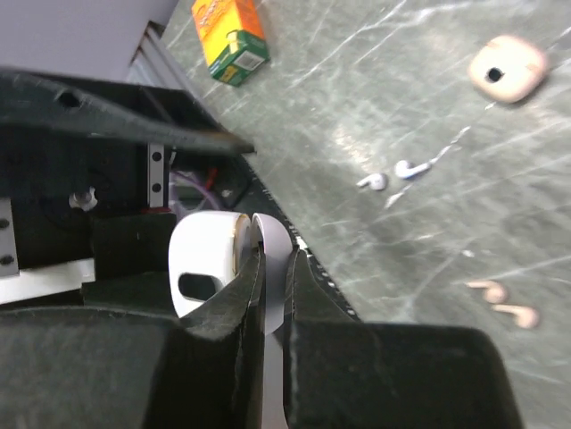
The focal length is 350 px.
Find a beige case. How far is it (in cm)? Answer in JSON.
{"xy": [508, 69], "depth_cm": 27.9}
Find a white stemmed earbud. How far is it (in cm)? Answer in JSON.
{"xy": [377, 180], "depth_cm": 36.4}
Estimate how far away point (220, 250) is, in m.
0.14
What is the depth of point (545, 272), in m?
0.28
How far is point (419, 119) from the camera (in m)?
0.35
